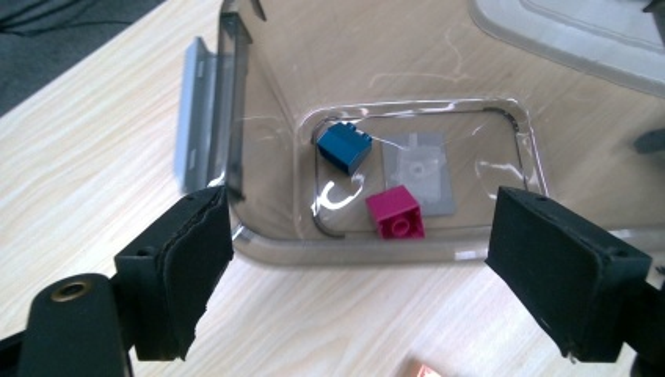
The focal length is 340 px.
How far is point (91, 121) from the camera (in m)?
0.315
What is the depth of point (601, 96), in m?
0.288
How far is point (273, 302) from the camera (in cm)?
25.6
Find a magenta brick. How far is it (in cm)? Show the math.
Pixel: (396, 212)
Edges: (376, 223), (419, 208)
Size in pixels = √((419 − 376)² + (223 − 208)²) = 46 px
Real size ≈ 3.2 cm
Depth = focal length × real size ÷ size in pixels = 340 × 3.2 ÷ 46 = 23.7 cm
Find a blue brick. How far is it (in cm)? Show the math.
Pixel: (344, 146)
Edges: (325, 132), (363, 158)
Size in pixels = √((363 − 325)² + (158 − 132)²) = 46 px
Real size ≈ 3.4 cm
Depth = focal length × real size ÷ size in pixels = 340 × 3.4 ÷ 46 = 25.1 cm
